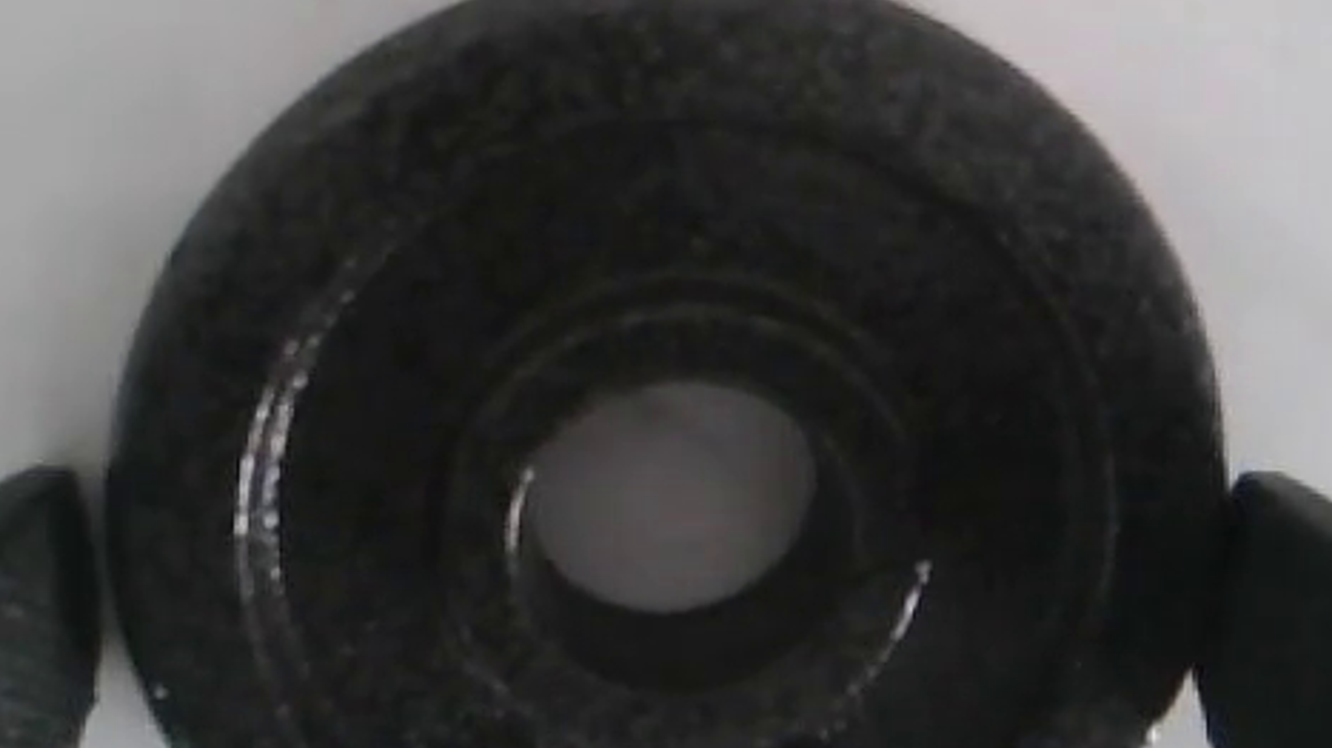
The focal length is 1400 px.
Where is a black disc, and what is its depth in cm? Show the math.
Pixel: (591, 187)
Opposite edges: (118, 449), (1219, 449)
Size in the image = 1219 - 118 = 1101 px
Actual size ≈ 8.5 cm
Distance = focal length × actual size / size in the image = 1400 × 8.5 / 1101 = 10.8 cm
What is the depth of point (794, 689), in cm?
11.3
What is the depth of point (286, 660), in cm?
11.0
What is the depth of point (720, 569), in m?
0.123
